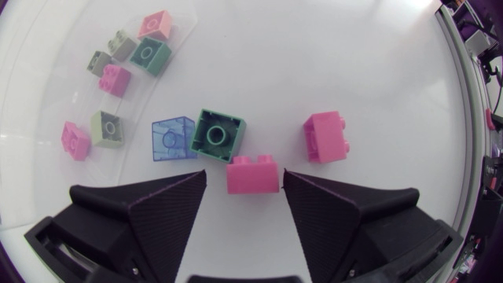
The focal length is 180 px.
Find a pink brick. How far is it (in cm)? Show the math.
Location: (255, 168)
Endpoints: (226, 175), (278, 173)
Apparent size = sqrt((278 - 226)**2 + (175 - 173)**2) = 52 px
True size ~ 3.1 cm
Distance = focal length * true size / apparent size = 180 * 3.1 / 52 = 10.7 cm
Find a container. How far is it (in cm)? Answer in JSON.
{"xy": [148, 101], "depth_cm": 16.0}
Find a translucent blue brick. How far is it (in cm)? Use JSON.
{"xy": [174, 139], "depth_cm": 12.6}
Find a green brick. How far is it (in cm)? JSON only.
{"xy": [218, 136], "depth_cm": 12.9}
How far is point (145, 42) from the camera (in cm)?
14.6
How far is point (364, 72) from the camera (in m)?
0.13
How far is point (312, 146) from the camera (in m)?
0.12
